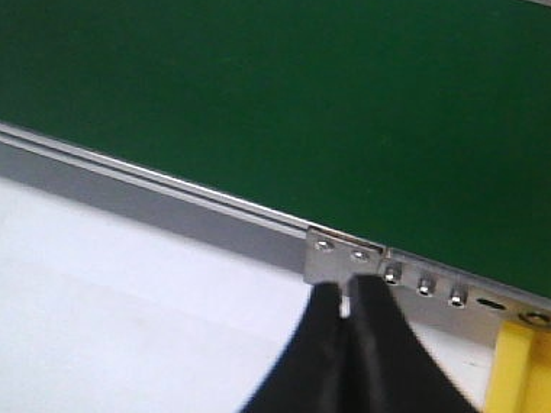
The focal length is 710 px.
What is the true 3D distance from the spot at pixel [338, 318] to the spot at pixel [295, 310]?
=> 26.0 cm.
Tell me how far into the scene the spot at pixel [50, 300] sits, measured from the camera.
=> 36.2 cm.
Depth to the spot at pixel [518, 389], please.
=> 30.8 cm.
the depth at the spot at pixel [428, 391]?
=> 8.0 cm.
Please estimate how far the spot at pixel [518, 389] lies from the spot at pixel [428, 391].
=> 25.1 cm.
